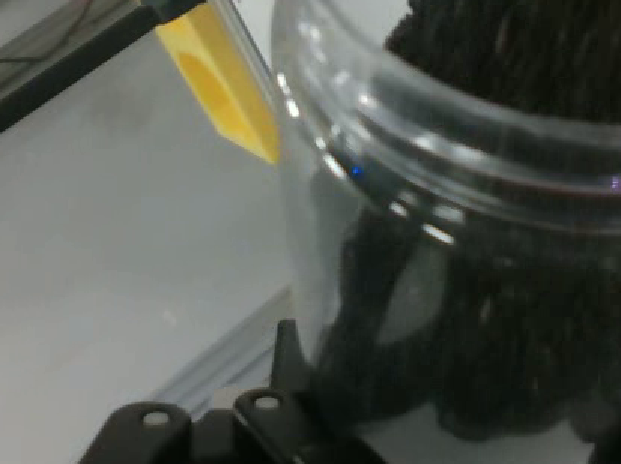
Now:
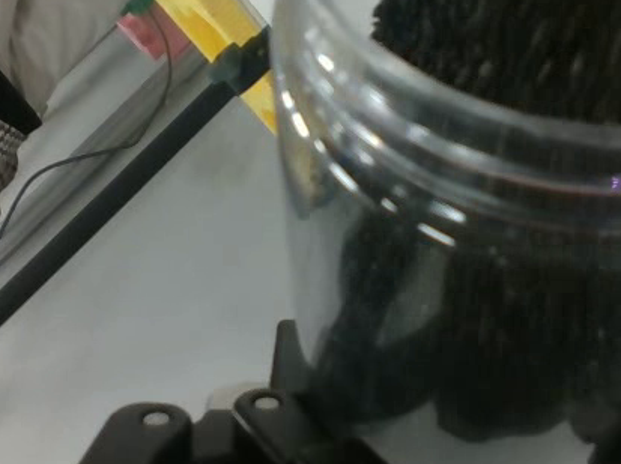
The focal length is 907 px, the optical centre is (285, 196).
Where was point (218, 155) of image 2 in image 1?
[118, 98]
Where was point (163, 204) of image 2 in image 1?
[53, 139]
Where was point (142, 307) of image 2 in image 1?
[16, 237]
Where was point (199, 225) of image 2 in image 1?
[88, 165]
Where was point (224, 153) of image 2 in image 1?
[125, 98]
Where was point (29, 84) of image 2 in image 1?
out of view
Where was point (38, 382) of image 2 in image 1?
out of view
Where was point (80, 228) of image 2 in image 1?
out of view
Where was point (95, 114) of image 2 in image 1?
out of view
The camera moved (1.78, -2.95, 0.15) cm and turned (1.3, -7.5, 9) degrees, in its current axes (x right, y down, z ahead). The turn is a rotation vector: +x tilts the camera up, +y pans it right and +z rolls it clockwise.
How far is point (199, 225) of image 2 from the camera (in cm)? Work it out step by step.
Same point in image 1: (88, 165)
Lens distortion: small
Without the rotation = (88, 165) rotated by (-1.3, 7.5, -9) degrees = (208, 207)
Disparity in y = 207 − 225 = -18 px
Pixels from centre = 207 − 196 = 11 px
Depth = (focal length × move down − pixels from centre × move ahead) / disparity = (907 × (-2.95) − 11 × 0.15) / (-18) = (-2675.65 − 1.65) / (-18) = -2677.3 / (-18) = 148.7 cm
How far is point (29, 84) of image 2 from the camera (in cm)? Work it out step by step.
Same point in image 1: out of view, so can't triangulate
Depth by eye ≈ 170.7 cm
